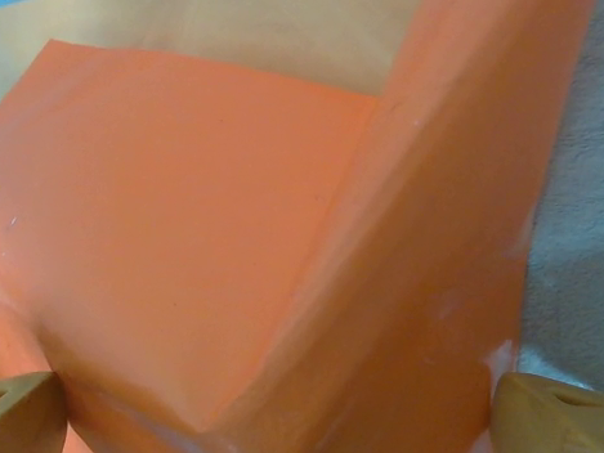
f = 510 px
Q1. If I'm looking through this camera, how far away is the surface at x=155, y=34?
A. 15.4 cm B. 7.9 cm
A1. A

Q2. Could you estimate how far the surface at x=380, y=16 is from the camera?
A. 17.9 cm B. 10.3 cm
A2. B

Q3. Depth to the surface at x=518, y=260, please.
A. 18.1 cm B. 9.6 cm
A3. B

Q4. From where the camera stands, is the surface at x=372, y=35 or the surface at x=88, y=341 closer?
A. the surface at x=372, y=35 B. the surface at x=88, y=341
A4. B

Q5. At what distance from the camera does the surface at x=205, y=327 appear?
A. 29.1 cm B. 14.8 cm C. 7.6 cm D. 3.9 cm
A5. C

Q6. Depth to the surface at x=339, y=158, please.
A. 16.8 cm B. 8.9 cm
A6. B

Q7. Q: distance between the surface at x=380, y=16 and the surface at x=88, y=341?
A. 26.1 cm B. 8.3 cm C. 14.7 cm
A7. B

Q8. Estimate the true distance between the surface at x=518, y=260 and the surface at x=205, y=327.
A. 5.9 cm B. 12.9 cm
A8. A

